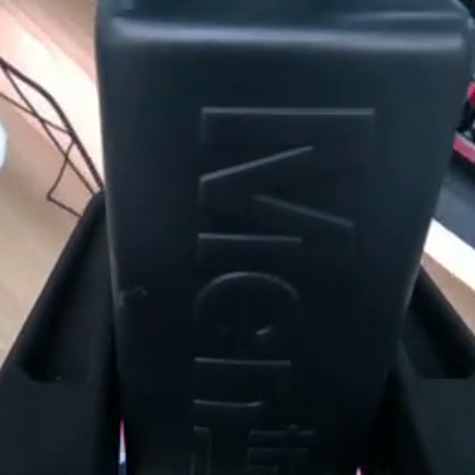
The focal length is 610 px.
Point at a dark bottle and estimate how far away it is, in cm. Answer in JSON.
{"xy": [263, 93], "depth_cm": 5.6}
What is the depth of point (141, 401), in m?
0.079
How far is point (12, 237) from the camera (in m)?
0.420
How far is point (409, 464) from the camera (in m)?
0.073
